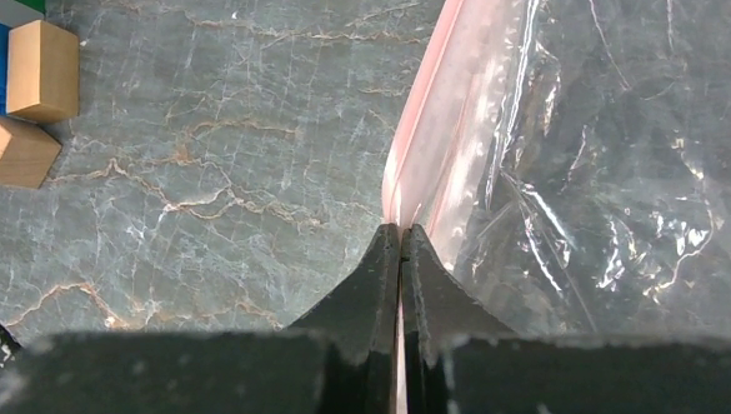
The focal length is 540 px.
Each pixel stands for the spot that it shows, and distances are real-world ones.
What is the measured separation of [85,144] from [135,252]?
73 mm

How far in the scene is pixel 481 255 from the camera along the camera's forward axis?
212 mm

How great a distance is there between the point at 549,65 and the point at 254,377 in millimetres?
206

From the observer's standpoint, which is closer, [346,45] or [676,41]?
[676,41]

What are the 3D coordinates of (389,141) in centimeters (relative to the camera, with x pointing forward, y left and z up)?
(23.7, -1.1, 2.9)

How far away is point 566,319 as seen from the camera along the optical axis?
19.9 centimetres

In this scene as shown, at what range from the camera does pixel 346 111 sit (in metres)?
0.247

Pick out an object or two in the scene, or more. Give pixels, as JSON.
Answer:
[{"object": "clear bag", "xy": [694, 123]}]

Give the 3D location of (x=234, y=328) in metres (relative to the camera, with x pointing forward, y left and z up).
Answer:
(0.258, 0.060, -0.055)

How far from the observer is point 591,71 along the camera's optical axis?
204mm

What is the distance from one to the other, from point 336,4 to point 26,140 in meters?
0.183

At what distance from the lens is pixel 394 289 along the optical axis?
0.336ft

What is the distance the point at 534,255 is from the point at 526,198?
2.3cm

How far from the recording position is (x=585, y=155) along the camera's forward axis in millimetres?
201

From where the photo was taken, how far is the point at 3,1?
0.315 m

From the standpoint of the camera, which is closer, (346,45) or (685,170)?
(685,170)

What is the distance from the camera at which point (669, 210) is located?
188 mm

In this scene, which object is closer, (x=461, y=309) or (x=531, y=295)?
(x=461, y=309)
